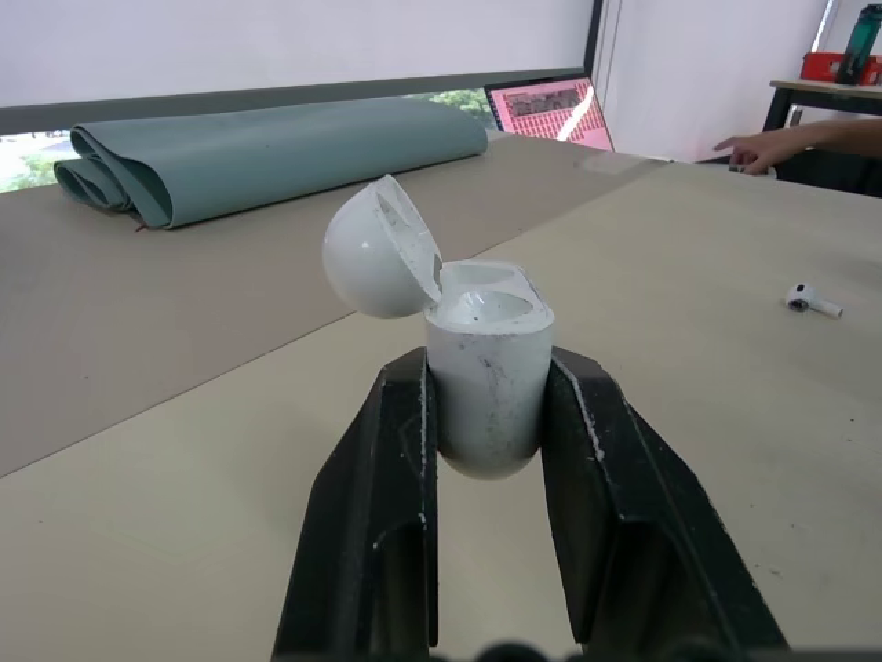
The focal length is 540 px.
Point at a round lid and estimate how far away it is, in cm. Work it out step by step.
Location: (381, 258)
Opposite edges: (349, 202), (411, 314)
Size in the image = √((411 - 349)² + (314 - 202)²) = 128 px
Physical size ≈ 2.0 cm
Distance = focal length · physical size / size in the image = 540 · 2.0 / 128 = 8.4 cm
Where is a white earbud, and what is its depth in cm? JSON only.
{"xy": [804, 297], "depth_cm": 29.0}
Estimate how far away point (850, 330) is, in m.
0.285
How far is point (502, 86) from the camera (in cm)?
98.9
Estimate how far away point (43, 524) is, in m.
0.163
